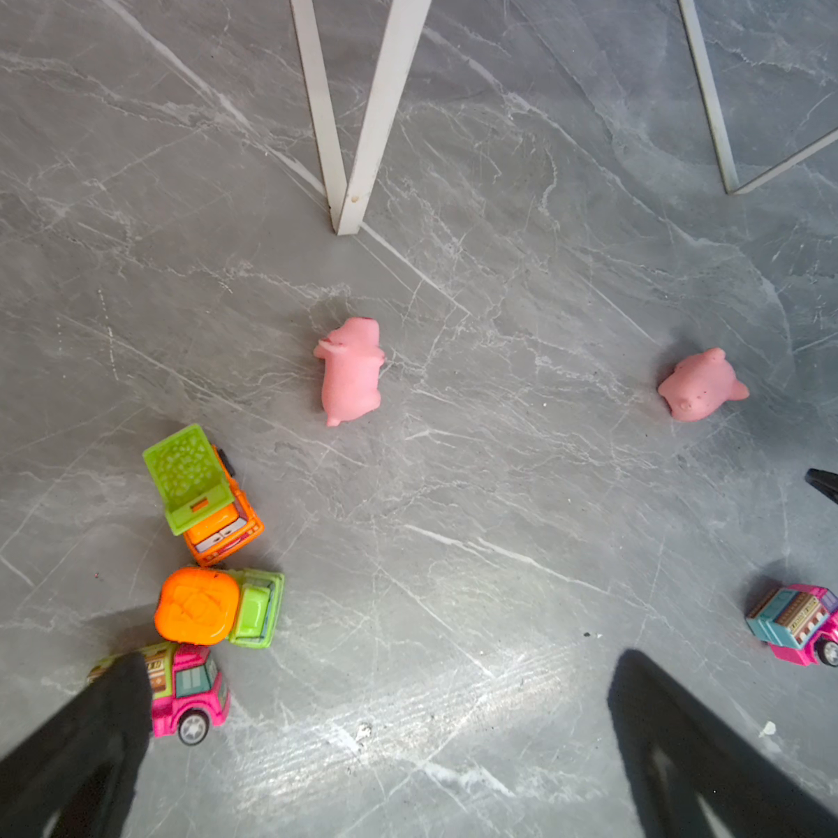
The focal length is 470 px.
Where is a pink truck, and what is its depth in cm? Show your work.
Position in the image: (803, 621)
Opposite edges: (784, 659), (822, 587)
Span in the image = √((822 − 784)² + (659 − 587)²) = 81 px
True span ≈ 4.5 cm
Depth = focal length × true span ÷ span in the image = 470 × 4.5 ÷ 81 = 26.1 cm
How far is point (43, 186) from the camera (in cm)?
21.8
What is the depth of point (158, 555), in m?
0.210
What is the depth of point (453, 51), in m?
0.285
